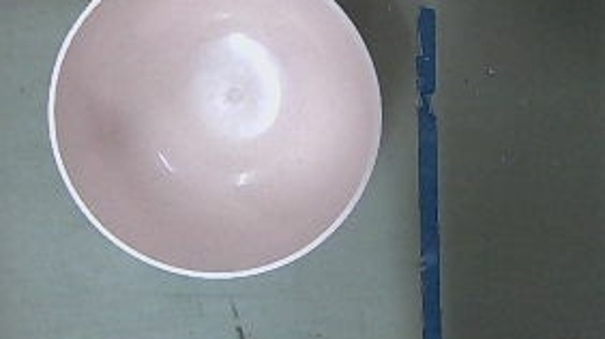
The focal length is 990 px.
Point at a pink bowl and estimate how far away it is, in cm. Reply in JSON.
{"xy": [217, 95], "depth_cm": 50.3}
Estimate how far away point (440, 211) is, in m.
0.519
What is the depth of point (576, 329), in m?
0.527
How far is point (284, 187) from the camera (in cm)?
50.1
